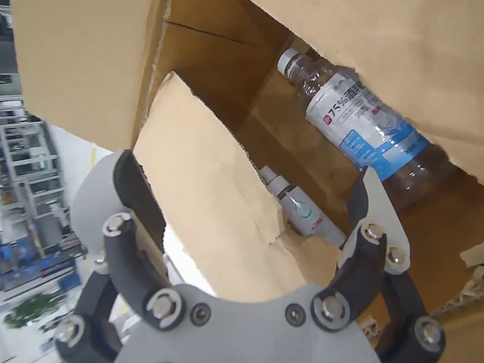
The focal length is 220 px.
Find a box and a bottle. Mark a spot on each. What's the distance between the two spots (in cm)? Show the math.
Box: at (133, 1), depth ~ 15.2 cm
Bottle: at (367, 130), depth ~ 17.5 cm
Gap in the image plane ~ 19.7 cm
Depth gap = 17.5 - 15.2 = 2.3 cm
Distance = sqrt(gap in the image plane**2 + depth gap**2) = sqrt(19.7**2 + 2.3**2) = 19.8 cm
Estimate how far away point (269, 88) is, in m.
0.294
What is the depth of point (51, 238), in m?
4.077
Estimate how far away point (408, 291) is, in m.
0.073
